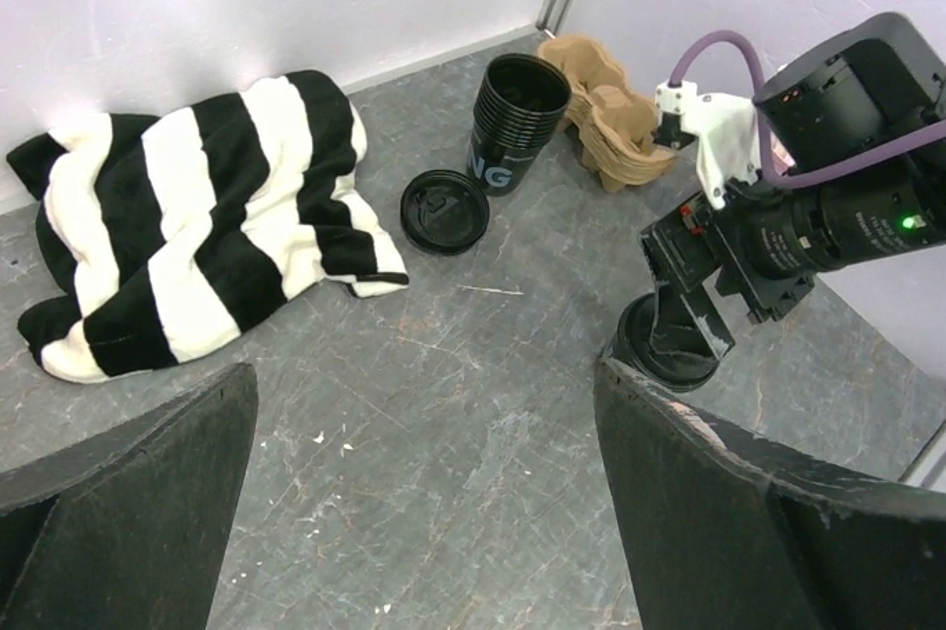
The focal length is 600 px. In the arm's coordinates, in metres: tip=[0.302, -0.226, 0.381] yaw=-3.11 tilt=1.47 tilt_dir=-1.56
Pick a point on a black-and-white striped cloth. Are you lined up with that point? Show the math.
Black-and-white striped cloth: at (203, 212)
Spot straight below the gripper: (348, 590)
Gap right in the image ≈ -0.151 m
Gap up in the image ≈ 0.295 m
Image right, in the arm's axes = (cos(yaw), sin(yaw)) = (cos(-3.11), sin(-3.11)) = (-1.000, -0.032)
Image up, in the arm's axes = (-sin(yaw), cos(yaw)) = (0.032, -1.000)
Move = gap right * image right + gap up * image up = -0.151 * (-1.000, -0.032) + 0.295 * (0.032, -1.000) = (0.160, -0.290) m
Target = tip + move = (0.302, -0.226) + (0.160, -0.290) = (0.462, -0.516) m
Length of the move = sqrt(0.160^2 + (-0.290)^2) = 0.331 m
Lined up (within 0.02 m)? 0.331 >= 0.02, so no
